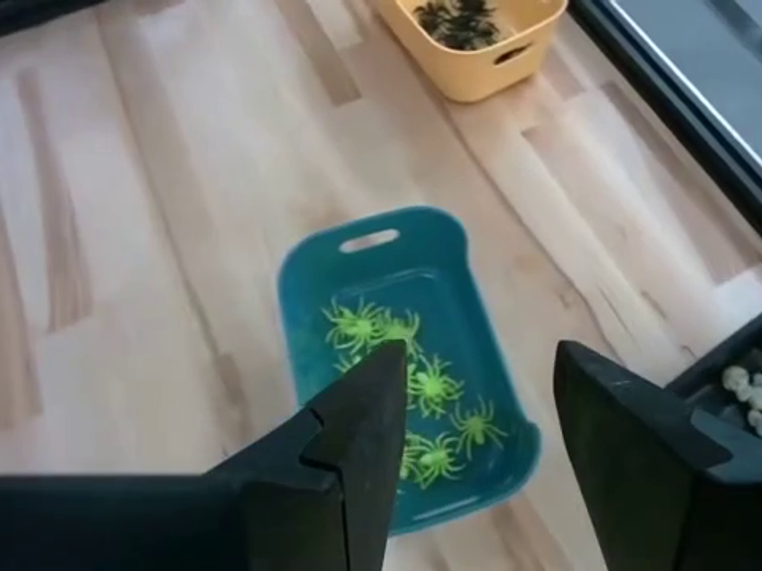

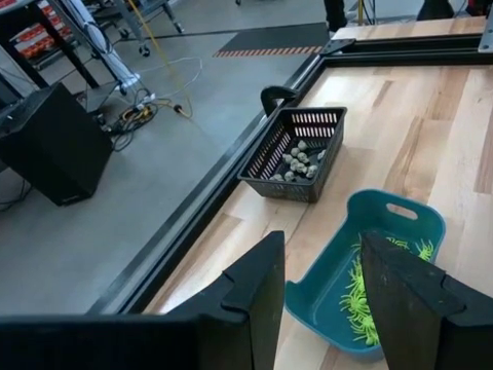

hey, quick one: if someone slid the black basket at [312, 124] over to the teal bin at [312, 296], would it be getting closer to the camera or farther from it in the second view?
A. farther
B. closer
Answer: B. closer
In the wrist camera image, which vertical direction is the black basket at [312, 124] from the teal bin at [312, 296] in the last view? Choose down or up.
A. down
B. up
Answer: B. up
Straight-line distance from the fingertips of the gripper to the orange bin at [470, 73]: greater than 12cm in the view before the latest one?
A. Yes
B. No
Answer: A. Yes
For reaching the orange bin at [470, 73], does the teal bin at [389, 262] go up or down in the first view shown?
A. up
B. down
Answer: A. up
